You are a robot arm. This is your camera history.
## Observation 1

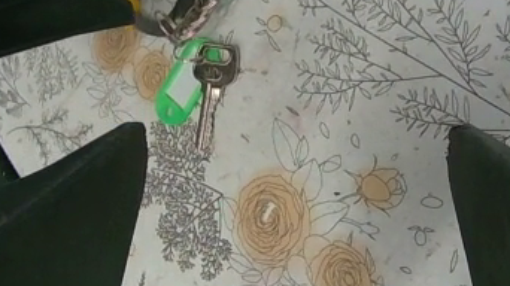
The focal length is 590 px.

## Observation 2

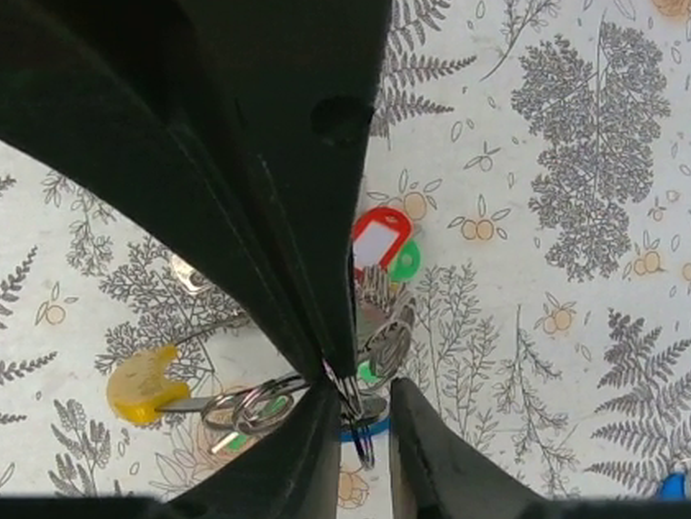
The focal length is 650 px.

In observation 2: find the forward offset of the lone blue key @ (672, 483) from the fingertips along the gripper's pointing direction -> 66 mm
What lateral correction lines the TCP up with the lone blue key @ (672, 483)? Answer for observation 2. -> right by 160 mm
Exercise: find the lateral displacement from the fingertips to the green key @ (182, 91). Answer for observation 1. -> left by 58 mm
